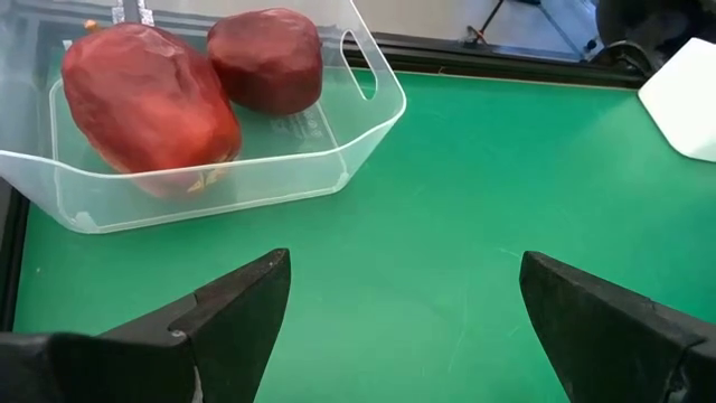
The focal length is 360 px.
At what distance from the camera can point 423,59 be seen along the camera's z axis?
0.39 metres

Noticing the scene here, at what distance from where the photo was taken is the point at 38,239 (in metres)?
0.20

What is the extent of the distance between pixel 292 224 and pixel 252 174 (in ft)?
0.18

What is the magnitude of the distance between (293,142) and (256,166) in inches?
3.57

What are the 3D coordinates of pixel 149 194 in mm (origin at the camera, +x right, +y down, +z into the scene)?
(-110, -6, 187)

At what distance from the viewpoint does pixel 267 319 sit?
3.64 inches

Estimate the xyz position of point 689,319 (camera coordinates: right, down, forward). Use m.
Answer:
(0.058, 0.020, 0.064)

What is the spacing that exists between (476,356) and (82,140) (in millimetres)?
298

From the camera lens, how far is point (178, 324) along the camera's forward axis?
0.07 metres

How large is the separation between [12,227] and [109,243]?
4.4 cm

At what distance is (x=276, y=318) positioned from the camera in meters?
0.10

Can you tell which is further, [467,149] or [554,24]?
[554,24]

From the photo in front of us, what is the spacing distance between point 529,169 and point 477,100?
0.318 feet

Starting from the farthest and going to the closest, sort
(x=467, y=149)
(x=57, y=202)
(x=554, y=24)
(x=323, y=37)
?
(x=554, y=24), (x=467, y=149), (x=323, y=37), (x=57, y=202)

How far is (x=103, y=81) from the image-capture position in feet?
0.57

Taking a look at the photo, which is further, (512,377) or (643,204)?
(643,204)

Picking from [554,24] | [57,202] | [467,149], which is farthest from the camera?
[554,24]

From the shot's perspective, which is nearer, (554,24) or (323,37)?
(323,37)

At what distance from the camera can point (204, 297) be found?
76 mm

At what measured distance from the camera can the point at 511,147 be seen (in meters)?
0.38

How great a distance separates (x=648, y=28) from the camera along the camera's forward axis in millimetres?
2366

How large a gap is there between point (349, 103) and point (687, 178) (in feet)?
1.57

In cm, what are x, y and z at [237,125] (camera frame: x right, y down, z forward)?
(-7.4, -4.7, 21.6)
